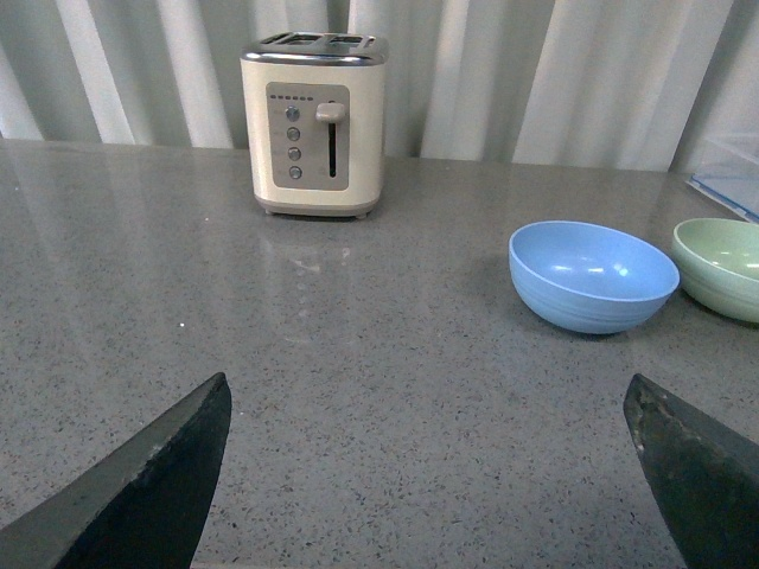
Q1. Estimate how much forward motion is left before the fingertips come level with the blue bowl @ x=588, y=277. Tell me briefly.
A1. 30.7 centimeters or so.

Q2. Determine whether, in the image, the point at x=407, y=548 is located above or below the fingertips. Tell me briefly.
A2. In the image, the point at x=407, y=548 is below the fingertips.

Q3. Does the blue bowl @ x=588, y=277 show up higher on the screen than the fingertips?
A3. Yes.

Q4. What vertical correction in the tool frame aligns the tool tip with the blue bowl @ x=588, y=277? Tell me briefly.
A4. The gripper should go 13.9 centimeters down.

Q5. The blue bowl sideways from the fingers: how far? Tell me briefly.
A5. Around 18.6 centimeters to the right.

